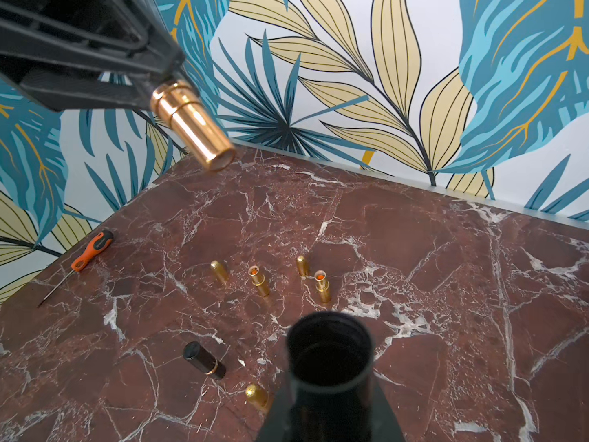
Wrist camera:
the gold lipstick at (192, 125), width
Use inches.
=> 0.6 in
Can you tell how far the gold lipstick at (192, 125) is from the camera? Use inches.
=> 4.7 in
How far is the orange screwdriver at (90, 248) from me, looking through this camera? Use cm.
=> 52.8 cm
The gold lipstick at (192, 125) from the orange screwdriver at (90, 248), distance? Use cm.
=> 57.5 cm
